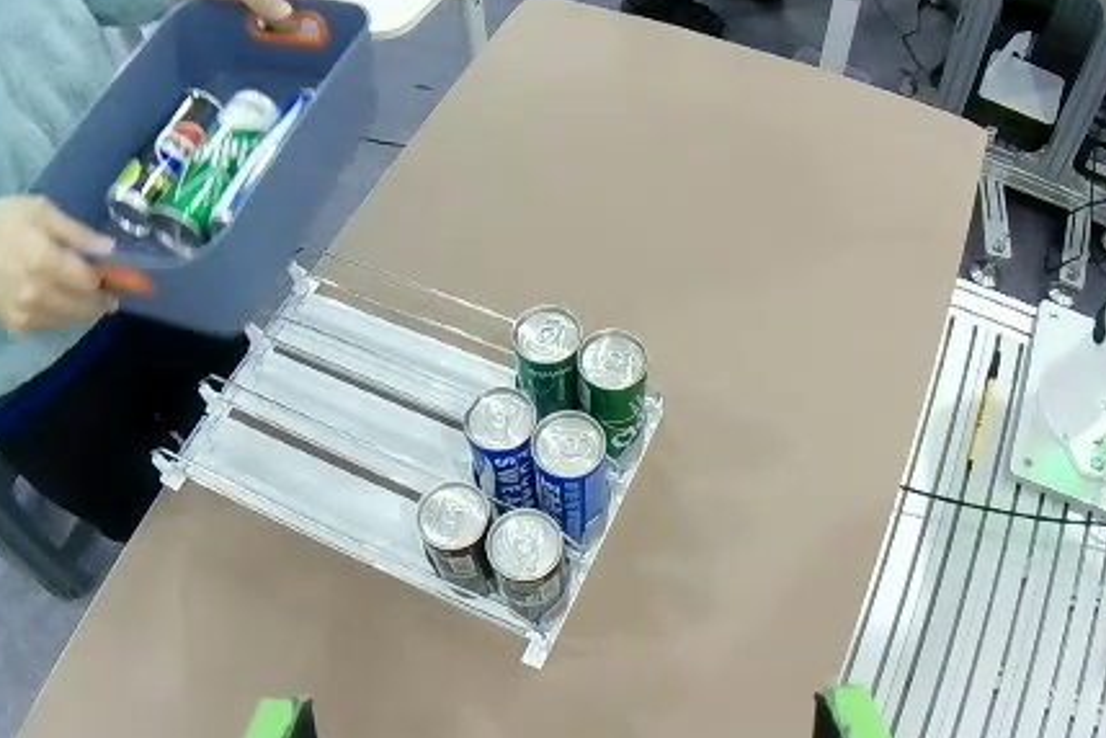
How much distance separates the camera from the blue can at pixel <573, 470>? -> approx. 24.6 in
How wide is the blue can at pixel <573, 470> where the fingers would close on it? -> approx. 2.0 in
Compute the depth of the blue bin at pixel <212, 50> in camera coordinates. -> approx. 29.2 in
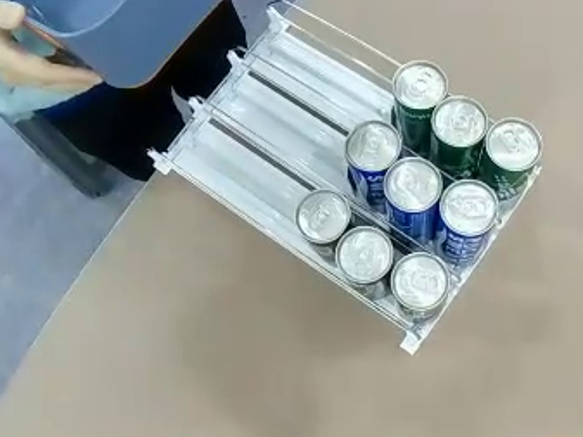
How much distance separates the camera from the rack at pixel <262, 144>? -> approx. 28.1 in
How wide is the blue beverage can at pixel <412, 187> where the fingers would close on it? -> approx. 1.7 in
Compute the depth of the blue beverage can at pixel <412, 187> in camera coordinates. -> approx. 21.4 in
